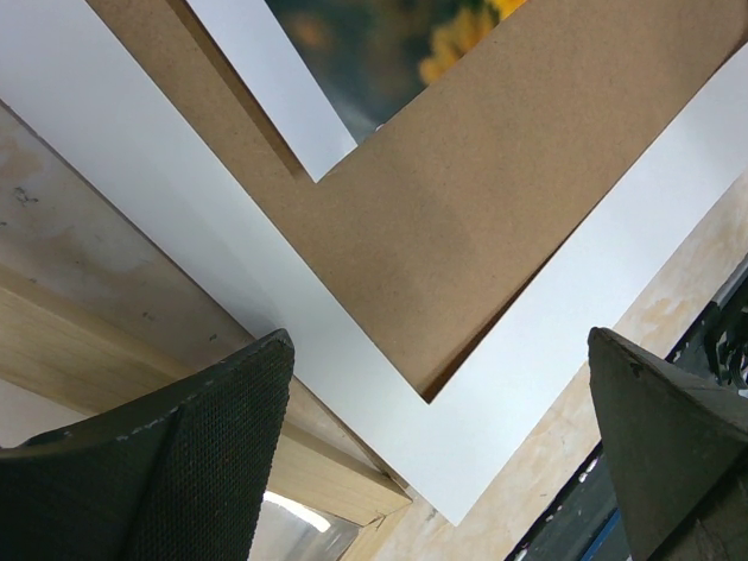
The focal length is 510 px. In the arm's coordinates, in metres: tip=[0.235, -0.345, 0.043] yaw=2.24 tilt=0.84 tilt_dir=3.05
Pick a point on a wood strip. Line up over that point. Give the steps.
Wood strip: pixel (5, 326)
Spot straight below the gripper: (382, 311)
Offset right in the image ≈ -0.096 m
Offset up in the image ≈ 0.021 m, ignoring height (the point only appears below the landing spot because of the viewpoint)
Image right, in the arm's axes = (cos(yaw), sin(yaw)) = (cos(2.24), sin(2.24)) = (-0.620, 0.784)
Image up, in the arm's axes = (-sin(yaw), cos(yaw)) = (-0.784, -0.620)
Move = offset right × image right + offset up × image up = -0.096 × (-0.620, 0.784) + 0.021 × (-0.784, -0.620) = (0.043, -0.088) m
Goal = tip + move = (0.235, -0.345) + (0.043, -0.088) = (0.278, -0.433) m
Length of the move = √(0.043² + (-0.088)²) = 0.098 m
Lined up to begin with (within 0.02 m)? 0.098 ≥ 0.02, so no
